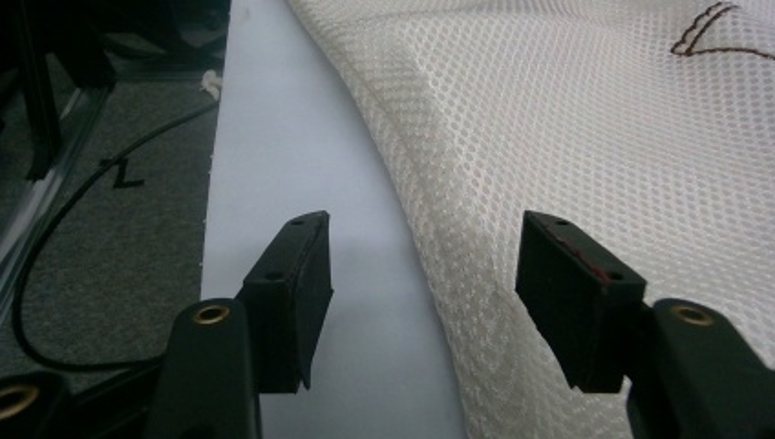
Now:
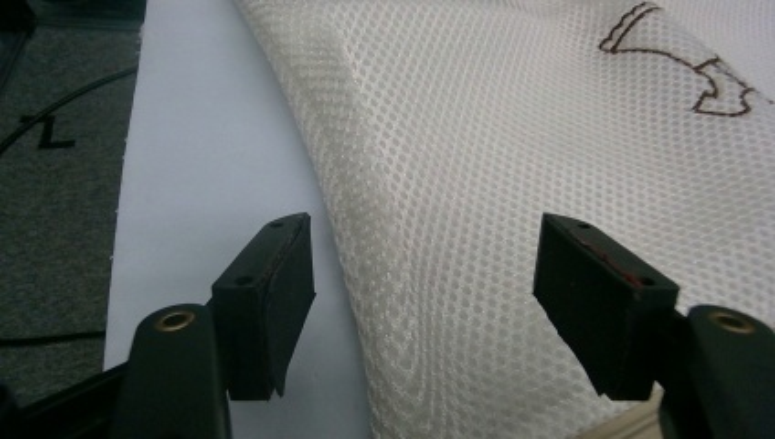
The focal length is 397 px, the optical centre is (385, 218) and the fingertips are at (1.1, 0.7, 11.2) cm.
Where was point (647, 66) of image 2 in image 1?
[730, 65]
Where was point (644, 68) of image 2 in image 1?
[726, 67]
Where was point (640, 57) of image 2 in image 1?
[721, 57]
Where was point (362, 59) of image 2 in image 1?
[434, 70]
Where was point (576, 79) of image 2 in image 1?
[650, 84]
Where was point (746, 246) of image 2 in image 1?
out of view
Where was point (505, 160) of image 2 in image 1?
[583, 165]
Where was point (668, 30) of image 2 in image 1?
[750, 26]
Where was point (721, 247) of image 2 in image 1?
out of view
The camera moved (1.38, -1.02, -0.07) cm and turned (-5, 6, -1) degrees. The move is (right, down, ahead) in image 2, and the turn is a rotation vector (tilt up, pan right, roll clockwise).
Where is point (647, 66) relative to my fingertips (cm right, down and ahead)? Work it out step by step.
Same point in image 1: (730, 65)
Lens distortion: small
Without the rotation = (730, 65) rotated by (5, -6, 1) degrees = (676, 44)
Disparity in x = 676 - 647 = 29 px
Pixels from centre = 676 - 385 = 291 px
Depth = (focal length * move right - pixels from centre * move ahead) / disparity = (397 * 1.38 - 291 * (-0.07)) / 29 = (547.86 - (-20.37)) / 29 = 568.23 / 29 = 19.6 cm
Right of the camera ≈ 13.1 cm
Down from the camera ≈ -7.6 cm
From the fingertips = (right, down, depth) - fingertips = (13.1, -7.6, 19.6) - (1.1, 0.7, 11.2) = (12.0, -8.3, 8.4) cm
Between the fingers? no
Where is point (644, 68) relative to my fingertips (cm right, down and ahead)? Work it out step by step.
Same point in image 1: (726, 67)
Lens distortion: small
Without the rotation = (726, 67) rotated by (5, -6, 1) degrees = (672, 45)
Disparity in x = 672 - 644 = 28 px
Pixels from centre = 672 - 385 = 287 px
Depth = (focal length * move right - pixels from centre * move ahead) / disparity = (397 * 1.38 - 287 * (-0.07)) / 28 = (547.86 - (-20.09)) / 28 = 567.95 / 28 = 20.3 cm
Right of the camera ≈ 13.4 cm
Down from the camera ≈ -7.8 cm
From the fingertips = (right, down, depth) - fingertips = (13.4, -7.8, 20.3) - (1.1, 0.7, 11.2) = (12.3, -8.5, 9.1) cm
Between the fingers? no
